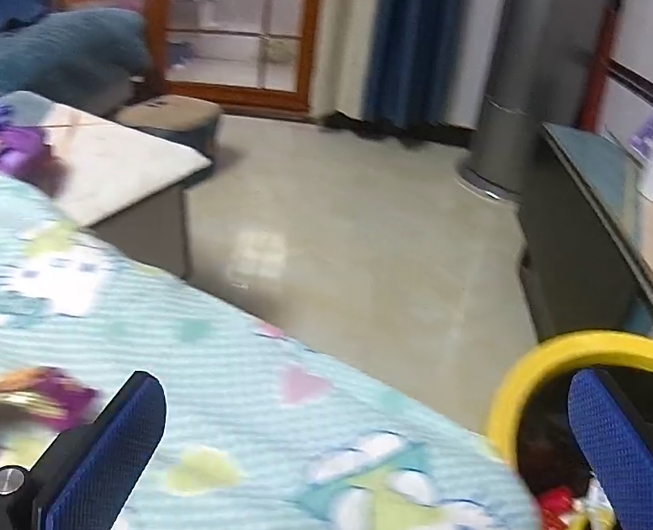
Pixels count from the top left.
The spot at pixel (421, 423) and the light blue cartoon-print blanket located at (216, 376) are 11.1cm apart.
The camera sees the spot at pixel (211, 26) at a depth of 216.4cm.
Between the yellow-rimmed bin located at (524, 400) and the light blue cartoon-print blanket located at (216, 376), the nearer to the camera turns out to be the light blue cartoon-print blanket.
Comparing how far the spot at pixel (292, 175) and the spot at pixel (68, 474) are from the camera, the farther is the spot at pixel (292, 175).
